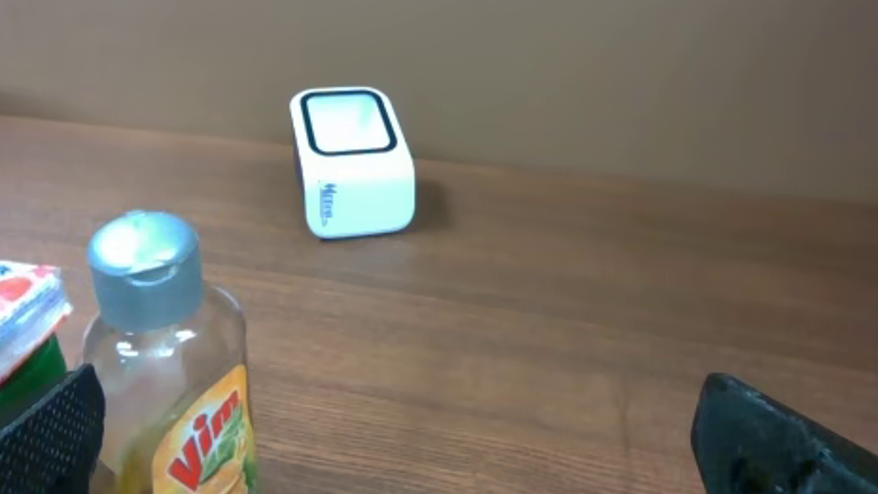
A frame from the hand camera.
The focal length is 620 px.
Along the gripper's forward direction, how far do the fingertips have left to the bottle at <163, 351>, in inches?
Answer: Roughly 3.0 inches.
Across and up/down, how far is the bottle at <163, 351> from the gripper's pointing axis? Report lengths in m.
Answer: The gripper should go 0.072 metres to the left and 0.054 metres down.
